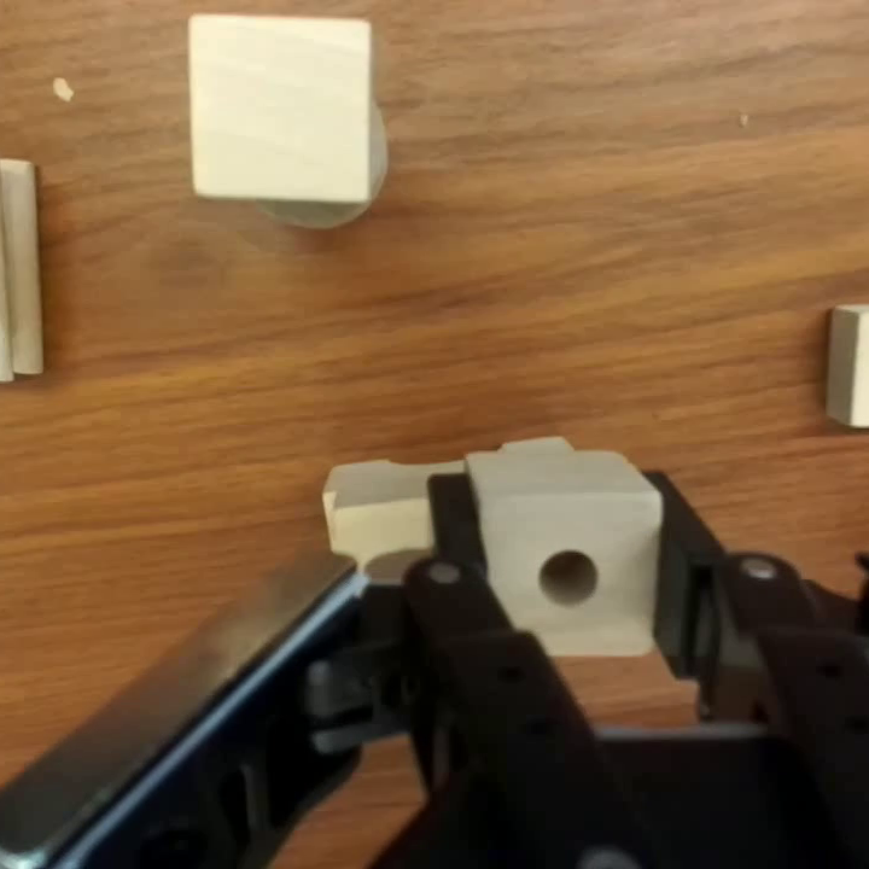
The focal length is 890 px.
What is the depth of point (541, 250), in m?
0.220
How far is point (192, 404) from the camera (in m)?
0.229
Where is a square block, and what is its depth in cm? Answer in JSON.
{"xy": [279, 68], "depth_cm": 14.3}
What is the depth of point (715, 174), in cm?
21.6
